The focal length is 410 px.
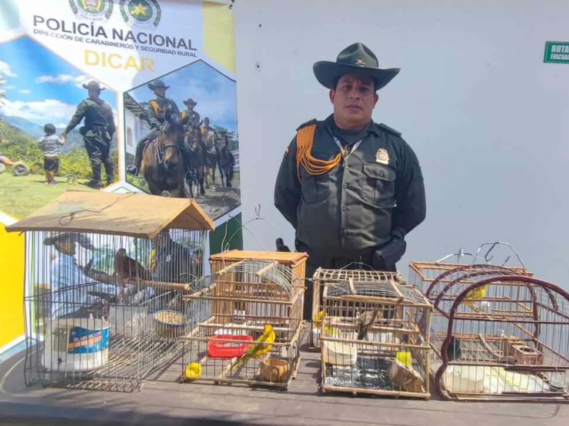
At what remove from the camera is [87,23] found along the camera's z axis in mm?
2603

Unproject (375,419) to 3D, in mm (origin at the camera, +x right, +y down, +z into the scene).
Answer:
(271, 614, 1207)

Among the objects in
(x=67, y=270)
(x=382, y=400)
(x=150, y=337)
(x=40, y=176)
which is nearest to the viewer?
(x=382, y=400)

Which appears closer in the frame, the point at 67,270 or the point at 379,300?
the point at 379,300

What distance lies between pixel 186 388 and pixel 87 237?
0.72 m

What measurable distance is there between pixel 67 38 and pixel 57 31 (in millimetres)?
63

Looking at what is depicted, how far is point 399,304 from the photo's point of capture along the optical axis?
1.32 meters

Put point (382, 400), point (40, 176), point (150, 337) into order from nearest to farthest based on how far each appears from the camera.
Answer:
point (382, 400), point (150, 337), point (40, 176)

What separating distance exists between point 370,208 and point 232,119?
4.44ft

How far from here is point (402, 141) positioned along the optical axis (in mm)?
2327

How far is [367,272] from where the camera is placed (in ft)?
6.18

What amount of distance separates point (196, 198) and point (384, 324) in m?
1.81

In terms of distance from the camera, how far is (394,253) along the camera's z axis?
2.14 meters

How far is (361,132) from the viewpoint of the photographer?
2266 millimetres

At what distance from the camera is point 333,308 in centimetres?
161

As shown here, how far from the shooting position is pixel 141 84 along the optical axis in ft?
9.15

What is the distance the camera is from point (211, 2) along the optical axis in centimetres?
281

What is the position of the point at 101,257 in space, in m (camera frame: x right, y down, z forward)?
(-0.85, 0.21, 1.92)

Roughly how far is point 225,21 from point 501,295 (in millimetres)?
2523

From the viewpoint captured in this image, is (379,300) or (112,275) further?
(112,275)

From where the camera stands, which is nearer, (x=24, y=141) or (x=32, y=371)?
(x=32, y=371)

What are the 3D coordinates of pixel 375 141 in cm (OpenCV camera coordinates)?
(51, -40, 225)

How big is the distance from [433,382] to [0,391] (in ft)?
4.84
